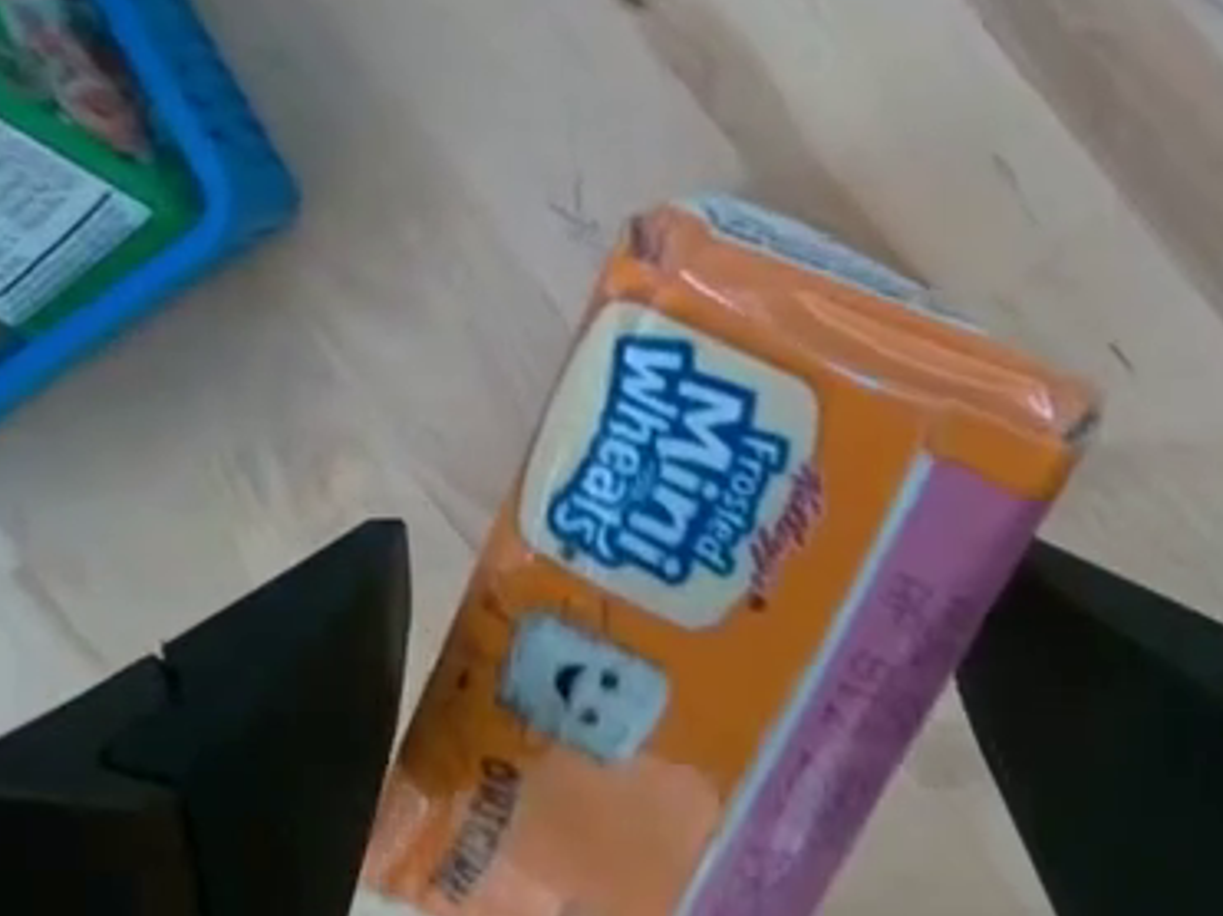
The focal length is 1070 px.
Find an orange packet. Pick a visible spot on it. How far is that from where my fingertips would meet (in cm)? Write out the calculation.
Where the fingertips would meet: pixel (668, 553), depth ~ 11.0 cm
Orange packet: pixel (805, 453), depth ~ 8.0 cm
Forward = object depth - fingertip depth = 8.0 - 11.0 = -3.0 cm
Right of the fingertips ~ 0.8 cm
Down from the fingertips ~ -1.3 cm
Total distance = sqrt(forward**2 + right**2 + down**2) = sqrt((-3.0)**2 + 0.8**2 + (-1.3)**2) = 3.4 cm
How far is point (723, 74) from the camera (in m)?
0.20
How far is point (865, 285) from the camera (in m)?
0.08
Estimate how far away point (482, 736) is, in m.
0.09
